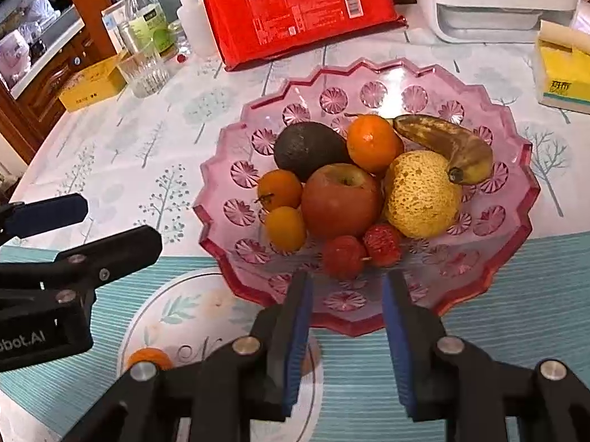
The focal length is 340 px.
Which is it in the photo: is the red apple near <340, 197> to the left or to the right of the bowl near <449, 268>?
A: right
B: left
B

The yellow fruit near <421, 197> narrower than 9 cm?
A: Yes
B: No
A

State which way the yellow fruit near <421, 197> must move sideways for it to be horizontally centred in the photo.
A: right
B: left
B

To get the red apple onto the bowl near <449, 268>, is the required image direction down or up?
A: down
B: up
A

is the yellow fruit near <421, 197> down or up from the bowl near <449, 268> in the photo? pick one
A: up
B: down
A

